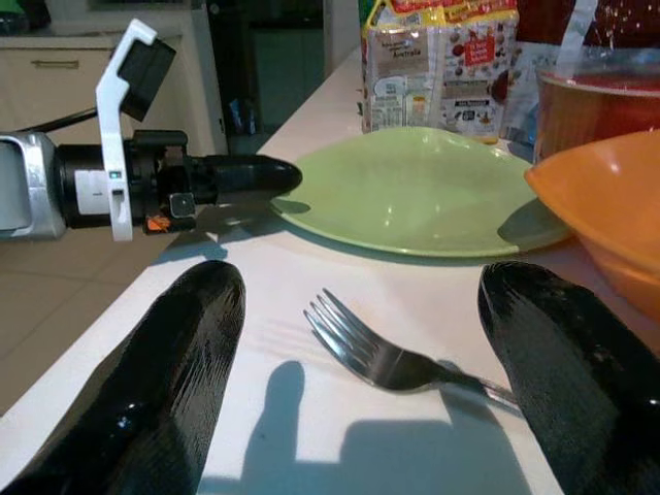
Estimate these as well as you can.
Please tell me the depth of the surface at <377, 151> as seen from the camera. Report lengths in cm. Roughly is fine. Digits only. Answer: 40
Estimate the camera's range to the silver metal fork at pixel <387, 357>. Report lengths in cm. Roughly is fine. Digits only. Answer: 18
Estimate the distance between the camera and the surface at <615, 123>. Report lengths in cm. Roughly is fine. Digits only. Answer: 29
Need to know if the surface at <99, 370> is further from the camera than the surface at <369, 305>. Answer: No.
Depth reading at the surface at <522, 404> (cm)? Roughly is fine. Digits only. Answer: 9
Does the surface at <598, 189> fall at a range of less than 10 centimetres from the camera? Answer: No.
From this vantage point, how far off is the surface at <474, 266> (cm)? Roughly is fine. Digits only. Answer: 24
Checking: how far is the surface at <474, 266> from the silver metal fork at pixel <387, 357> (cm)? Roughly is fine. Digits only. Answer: 9
